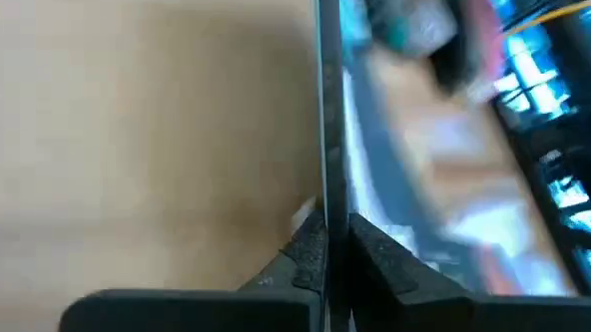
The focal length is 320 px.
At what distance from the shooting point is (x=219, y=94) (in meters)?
0.168

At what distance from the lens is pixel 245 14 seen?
0.677ft

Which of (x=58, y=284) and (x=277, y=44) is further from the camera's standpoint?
(x=277, y=44)

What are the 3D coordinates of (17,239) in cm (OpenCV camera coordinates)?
(-8.5, 2.2, 9.7)

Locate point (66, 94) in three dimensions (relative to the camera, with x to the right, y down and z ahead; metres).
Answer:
(-0.086, -0.027, 0.120)

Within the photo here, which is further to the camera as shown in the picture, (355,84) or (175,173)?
(355,84)

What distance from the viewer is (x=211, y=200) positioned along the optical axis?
0.473ft

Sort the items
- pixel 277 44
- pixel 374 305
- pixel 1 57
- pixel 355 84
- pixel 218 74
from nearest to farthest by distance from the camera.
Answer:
1. pixel 374 305
2. pixel 1 57
3. pixel 218 74
4. pixel 277 44
5. pixel 355 84

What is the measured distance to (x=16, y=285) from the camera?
9.3 cm

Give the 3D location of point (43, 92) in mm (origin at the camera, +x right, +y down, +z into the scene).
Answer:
(-91, -27, 115)

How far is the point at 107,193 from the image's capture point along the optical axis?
117mm

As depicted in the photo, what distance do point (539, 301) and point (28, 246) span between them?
12.6cm

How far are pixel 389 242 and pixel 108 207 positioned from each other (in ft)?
0.323

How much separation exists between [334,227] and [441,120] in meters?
0.314

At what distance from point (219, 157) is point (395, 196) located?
14.5cm

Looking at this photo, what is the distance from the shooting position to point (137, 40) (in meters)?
0.148

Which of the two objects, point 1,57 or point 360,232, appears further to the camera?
point 1,57

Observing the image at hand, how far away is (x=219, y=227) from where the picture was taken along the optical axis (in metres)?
0.142

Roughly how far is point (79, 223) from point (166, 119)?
0.183 ft

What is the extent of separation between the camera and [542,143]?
46.9cm

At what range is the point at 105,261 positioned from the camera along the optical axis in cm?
10.9

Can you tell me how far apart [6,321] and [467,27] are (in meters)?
0.457

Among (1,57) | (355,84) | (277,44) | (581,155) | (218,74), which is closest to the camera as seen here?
(1,57)
